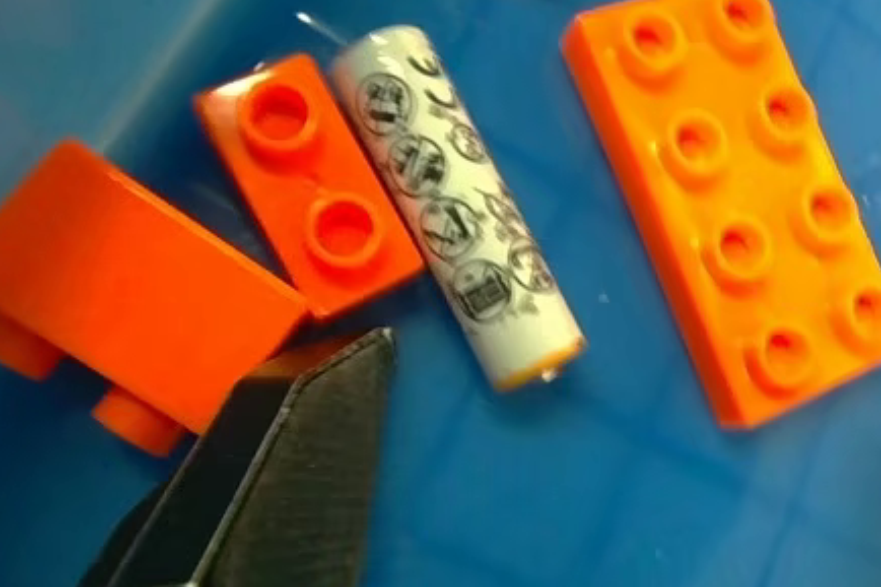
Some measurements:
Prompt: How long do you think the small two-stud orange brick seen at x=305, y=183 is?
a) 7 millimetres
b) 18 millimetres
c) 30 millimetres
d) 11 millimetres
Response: c)

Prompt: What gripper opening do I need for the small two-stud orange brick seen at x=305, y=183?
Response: 15 millimetres.

